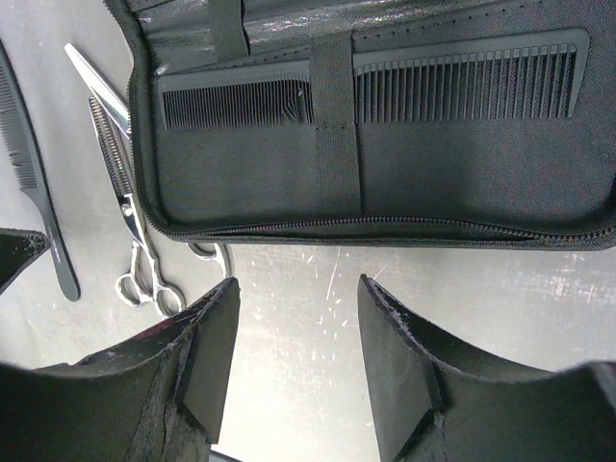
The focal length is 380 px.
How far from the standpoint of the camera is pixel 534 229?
0.140m

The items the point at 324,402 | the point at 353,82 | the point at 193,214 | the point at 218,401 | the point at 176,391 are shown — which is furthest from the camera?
the point at 324,402

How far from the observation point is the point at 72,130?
24.7 centimetres

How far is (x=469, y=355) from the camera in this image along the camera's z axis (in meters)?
0.078

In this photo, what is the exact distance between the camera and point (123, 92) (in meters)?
0.219

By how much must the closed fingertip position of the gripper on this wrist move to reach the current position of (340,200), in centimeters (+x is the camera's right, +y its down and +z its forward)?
(1.8, -3.5, 2.1)

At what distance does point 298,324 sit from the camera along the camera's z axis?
223mm

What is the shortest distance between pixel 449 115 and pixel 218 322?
0.114 m

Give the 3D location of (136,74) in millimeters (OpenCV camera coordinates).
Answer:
(-90, -83, 195)

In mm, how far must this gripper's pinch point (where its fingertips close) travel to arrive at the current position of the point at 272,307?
83

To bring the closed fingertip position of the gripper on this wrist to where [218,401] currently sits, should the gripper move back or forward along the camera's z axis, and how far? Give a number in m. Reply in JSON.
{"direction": "back", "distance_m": 0.037}

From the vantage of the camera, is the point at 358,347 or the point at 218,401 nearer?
the point at 218,401

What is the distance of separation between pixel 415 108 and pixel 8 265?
27.1 cm

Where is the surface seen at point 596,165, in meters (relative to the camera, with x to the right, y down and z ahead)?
(0.101, -0.024, 0.131)

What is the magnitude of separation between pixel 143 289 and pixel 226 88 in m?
0.158

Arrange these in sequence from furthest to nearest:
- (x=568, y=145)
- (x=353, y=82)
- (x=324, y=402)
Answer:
1. (x=324, y=402)
2. (x=353, y=82)
3. (x=568, y=145)

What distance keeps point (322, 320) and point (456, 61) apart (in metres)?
0.144

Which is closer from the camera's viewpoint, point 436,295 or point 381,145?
point 381,145

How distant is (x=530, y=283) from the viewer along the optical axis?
0.164 m

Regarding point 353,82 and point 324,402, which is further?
point 324,402

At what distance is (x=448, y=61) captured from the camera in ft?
0.463

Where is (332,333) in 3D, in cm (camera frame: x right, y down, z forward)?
(1.4, 5.7, 21.5)

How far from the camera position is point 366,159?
162 millimetres

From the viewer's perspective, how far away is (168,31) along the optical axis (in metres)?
0.187

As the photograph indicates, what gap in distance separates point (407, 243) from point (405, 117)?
52mm

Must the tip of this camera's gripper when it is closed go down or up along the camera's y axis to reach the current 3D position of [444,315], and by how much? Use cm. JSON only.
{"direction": "down", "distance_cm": 2.0}

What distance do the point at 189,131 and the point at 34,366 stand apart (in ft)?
1.103
